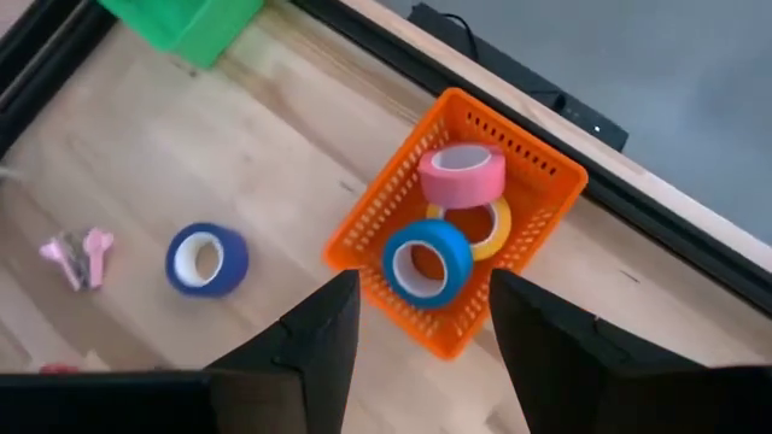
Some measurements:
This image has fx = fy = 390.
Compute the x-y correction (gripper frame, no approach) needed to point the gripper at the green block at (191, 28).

18.5 centimeters to the left, then 9.2 centimeters up

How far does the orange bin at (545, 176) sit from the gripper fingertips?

19.2 centimeters

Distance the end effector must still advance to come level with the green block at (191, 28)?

27.2 centimeters

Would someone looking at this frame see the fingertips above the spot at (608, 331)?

yes

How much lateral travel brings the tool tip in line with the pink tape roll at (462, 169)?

3.5 centimeters to the right

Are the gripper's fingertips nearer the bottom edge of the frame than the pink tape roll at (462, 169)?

yes

